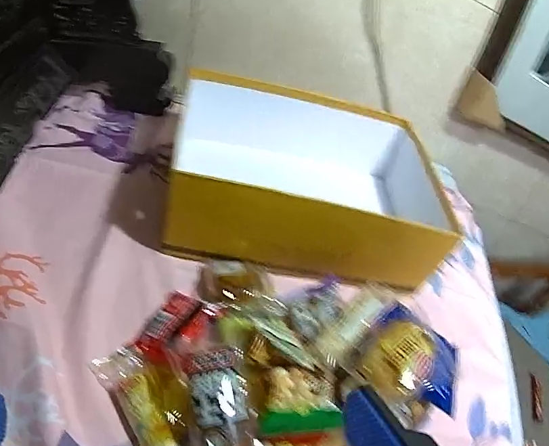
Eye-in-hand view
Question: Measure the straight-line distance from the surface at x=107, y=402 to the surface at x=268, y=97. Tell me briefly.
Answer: Estimated: 43.4 centimetres.

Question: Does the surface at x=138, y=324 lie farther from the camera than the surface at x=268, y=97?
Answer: Nope

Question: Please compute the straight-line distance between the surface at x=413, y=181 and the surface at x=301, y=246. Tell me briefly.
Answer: approx 22.6 centimetres

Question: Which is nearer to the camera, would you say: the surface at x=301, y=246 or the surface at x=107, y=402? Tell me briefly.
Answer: The surface at x=107, y=402, by the look of it.

